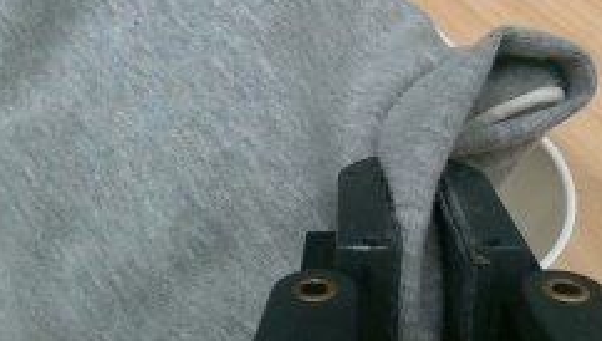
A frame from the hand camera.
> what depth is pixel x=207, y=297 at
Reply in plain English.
Looks like 9.6 centimetres.
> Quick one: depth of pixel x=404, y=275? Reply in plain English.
Approximately 8.1 centimetres.
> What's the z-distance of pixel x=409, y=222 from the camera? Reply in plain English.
The depth is 8.4 centimetres.
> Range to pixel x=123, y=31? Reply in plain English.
11.5 centimetres from the camera.
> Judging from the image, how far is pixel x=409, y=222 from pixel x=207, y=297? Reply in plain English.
Just about 3.8 centimetres.
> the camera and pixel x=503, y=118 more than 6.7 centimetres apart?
Yes.
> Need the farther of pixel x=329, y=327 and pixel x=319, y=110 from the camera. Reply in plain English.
The farther one is pixel x=319, y=110.
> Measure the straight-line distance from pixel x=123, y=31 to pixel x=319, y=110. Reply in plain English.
Looks like 4.4 centimetres.
